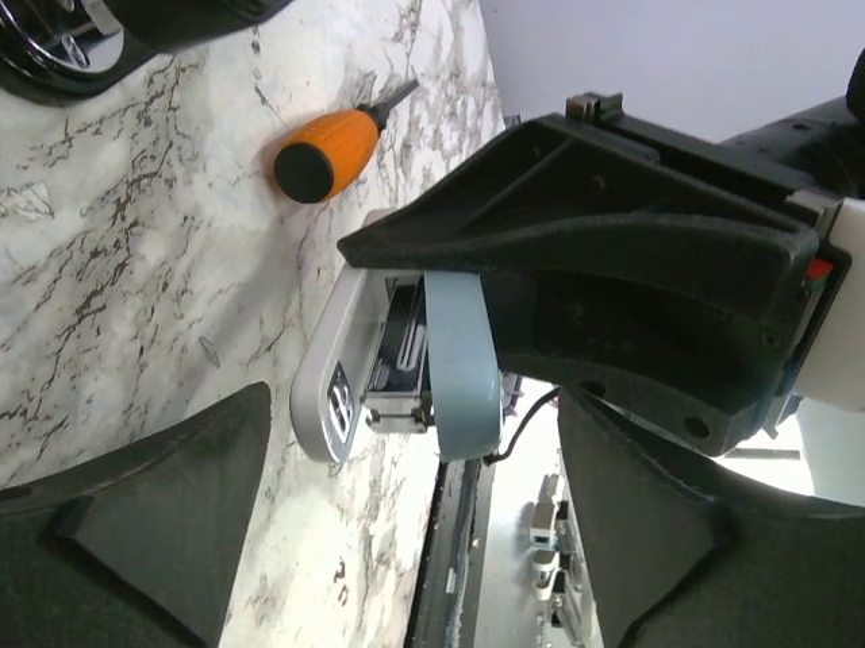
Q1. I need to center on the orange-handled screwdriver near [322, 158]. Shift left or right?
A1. Left.

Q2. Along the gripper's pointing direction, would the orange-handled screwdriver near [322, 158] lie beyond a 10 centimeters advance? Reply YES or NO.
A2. NO.

